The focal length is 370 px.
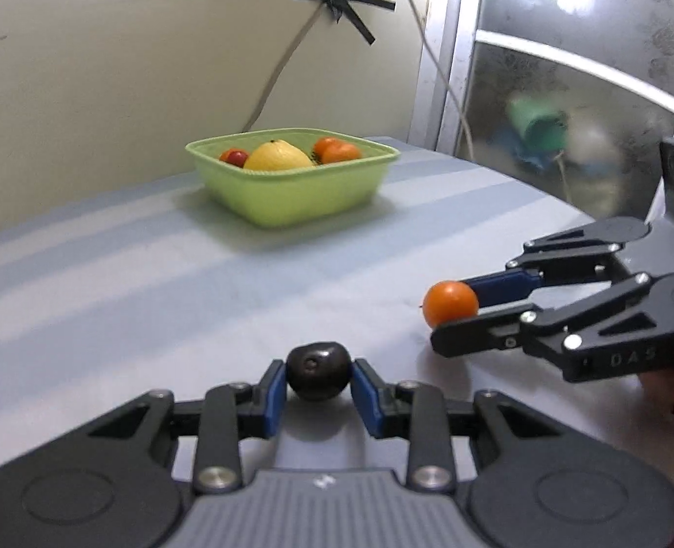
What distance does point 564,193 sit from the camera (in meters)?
0.610

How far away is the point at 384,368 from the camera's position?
0.192m

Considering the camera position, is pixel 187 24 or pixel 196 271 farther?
pixel 187 24

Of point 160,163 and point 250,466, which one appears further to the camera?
point 160,163

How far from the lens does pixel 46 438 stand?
0.120 meters

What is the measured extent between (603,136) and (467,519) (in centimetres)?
72.2

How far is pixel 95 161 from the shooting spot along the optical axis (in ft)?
1.175

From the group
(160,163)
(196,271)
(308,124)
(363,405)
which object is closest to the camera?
(363,405)

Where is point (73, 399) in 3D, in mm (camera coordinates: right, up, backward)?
(-136, -64, -143)

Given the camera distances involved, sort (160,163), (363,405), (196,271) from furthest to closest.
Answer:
(160,163) → (196,271) → (363,405)

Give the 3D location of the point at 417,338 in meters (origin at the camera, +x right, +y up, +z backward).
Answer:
(0.049, -0.039, -0.214)

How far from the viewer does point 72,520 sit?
3.6cm

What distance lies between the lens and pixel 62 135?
1.022ft

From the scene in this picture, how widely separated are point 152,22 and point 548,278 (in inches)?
18.80

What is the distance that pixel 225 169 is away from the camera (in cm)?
27.7

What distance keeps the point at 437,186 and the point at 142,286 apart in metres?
0.369

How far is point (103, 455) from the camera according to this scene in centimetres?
5.5

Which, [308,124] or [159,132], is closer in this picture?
[159,132]

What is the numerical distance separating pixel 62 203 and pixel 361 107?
1.710 feet

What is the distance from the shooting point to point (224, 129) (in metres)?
0.470

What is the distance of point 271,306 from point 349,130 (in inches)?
19.85

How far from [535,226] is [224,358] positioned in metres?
0.369

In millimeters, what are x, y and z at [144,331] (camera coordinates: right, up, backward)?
(-114, -33, -192)
